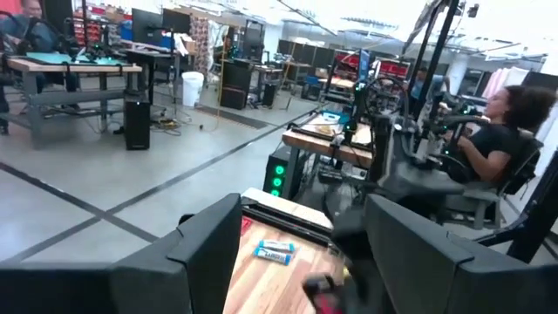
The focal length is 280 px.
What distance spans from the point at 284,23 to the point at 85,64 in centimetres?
394.6

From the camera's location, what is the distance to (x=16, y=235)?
182.1 cm

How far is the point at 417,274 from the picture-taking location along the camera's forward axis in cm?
7.3

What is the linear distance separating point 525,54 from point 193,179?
5292 mm

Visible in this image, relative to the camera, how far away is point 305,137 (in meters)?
1.976

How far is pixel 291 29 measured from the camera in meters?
5.737

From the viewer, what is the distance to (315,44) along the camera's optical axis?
5707 mm

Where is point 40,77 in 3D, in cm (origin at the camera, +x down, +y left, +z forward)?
(-88.8, 258.8, 300.9)

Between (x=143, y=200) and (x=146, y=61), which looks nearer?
(x=143, y=200)

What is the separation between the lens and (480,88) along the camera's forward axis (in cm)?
467.2

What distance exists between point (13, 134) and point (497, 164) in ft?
15.364

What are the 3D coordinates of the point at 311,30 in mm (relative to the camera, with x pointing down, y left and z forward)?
(-2590, -624, 5667)

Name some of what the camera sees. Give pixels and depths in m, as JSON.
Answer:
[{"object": "blue-and-white packet", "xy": [274, 255], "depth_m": 0.752}, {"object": "person", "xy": [488, 144], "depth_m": 1.937}]

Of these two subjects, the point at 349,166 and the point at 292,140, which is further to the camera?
the point at 349,166

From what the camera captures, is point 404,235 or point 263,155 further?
point 263,155

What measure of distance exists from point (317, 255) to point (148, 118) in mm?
3168

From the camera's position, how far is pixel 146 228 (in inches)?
83.50

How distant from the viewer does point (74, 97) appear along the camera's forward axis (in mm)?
3162
